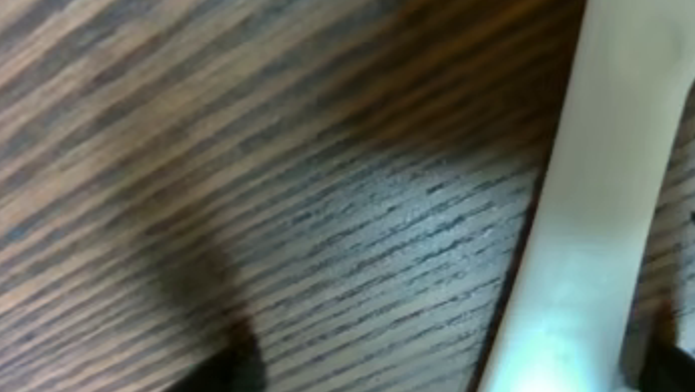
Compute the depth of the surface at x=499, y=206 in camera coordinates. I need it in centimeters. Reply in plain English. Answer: 7.7 cm or so.
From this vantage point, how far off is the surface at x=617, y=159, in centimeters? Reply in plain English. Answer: It's 7.1 cm away.
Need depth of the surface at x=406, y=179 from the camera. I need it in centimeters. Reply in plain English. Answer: 7.7 cm, roughly.
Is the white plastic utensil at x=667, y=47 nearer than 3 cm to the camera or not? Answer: no
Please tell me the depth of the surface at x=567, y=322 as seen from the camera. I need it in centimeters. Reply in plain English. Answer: 8.6 cm, roughly.
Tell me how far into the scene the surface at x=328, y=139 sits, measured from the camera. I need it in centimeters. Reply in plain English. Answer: Approximately 7.5 cm.
